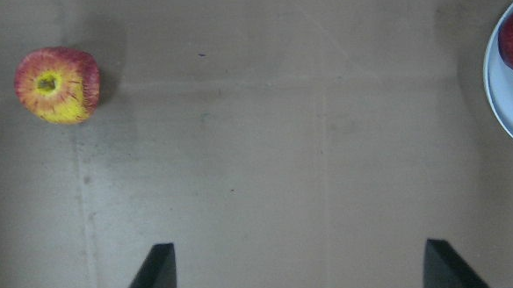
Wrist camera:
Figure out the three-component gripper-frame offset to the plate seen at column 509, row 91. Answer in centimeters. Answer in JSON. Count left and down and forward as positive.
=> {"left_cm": -23.4, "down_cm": -4.8, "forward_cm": 25.7}
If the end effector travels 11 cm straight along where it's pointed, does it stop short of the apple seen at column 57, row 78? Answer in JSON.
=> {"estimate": true}
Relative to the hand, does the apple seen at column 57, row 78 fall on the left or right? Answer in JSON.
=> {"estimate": "left"}
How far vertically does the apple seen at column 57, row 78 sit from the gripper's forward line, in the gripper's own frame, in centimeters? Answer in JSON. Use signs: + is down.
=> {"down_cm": -6.3}
